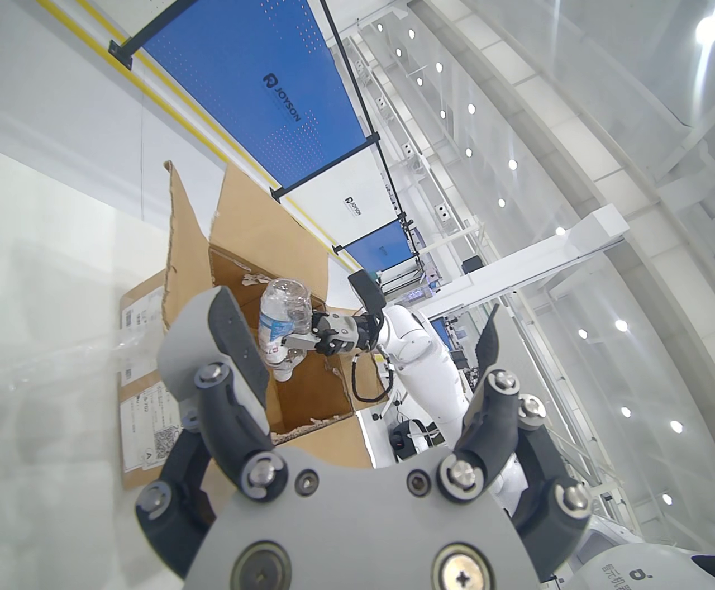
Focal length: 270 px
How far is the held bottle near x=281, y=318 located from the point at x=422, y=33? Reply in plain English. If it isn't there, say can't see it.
The distance from the held bottle near x=281, y=318 to the point at x=422, y=33 is 10.86 metres.
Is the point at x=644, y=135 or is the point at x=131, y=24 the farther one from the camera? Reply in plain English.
Given the point at x=644, y=135 and the point at x=131, y=24, the farther one from the lens is the point at x=644, y=135.
